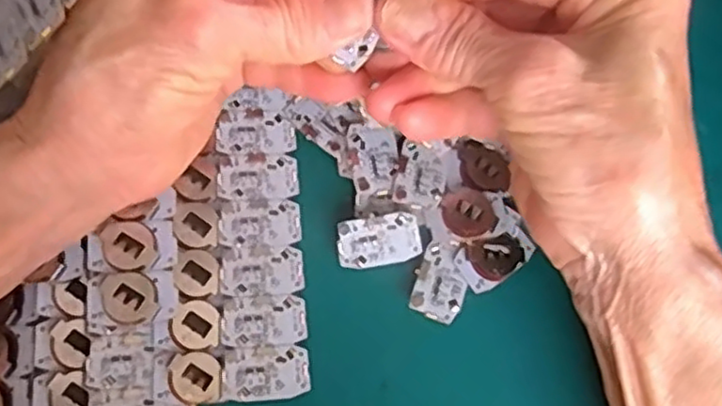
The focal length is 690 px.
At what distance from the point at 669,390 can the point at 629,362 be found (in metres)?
0.013

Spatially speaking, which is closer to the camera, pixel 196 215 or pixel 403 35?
pixel 403 35

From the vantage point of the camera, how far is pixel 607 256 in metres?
0.192

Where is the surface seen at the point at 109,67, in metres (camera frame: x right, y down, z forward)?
(-0.069, -0.037, 0.189)

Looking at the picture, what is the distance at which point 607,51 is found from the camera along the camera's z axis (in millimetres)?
190

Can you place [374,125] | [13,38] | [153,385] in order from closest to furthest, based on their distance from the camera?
[13,38] → [153,385] → [374,125]

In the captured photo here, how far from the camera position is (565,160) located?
0.187 metres

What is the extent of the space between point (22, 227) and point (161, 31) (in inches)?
2.84

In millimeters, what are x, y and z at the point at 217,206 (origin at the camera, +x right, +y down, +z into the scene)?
(-54, 1, 261)

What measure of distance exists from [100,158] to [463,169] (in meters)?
0.130

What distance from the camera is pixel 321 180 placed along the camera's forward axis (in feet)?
0.874

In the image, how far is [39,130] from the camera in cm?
19.2

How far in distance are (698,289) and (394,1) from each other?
0.386 feet

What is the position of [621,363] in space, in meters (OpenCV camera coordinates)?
(0.076, 0.047, 0.201)

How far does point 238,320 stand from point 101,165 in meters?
0.078

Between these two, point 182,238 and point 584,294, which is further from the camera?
point 182,238

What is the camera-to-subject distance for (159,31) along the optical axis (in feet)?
0.626

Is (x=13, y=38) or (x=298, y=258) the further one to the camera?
(x=298, y=258)

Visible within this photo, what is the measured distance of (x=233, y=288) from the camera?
0.251m

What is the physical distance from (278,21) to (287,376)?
0.401ft

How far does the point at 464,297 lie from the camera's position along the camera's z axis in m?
0.251

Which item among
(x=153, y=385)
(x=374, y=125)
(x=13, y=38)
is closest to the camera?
(x=13, y=38)

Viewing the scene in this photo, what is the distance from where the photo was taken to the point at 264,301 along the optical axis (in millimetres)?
252
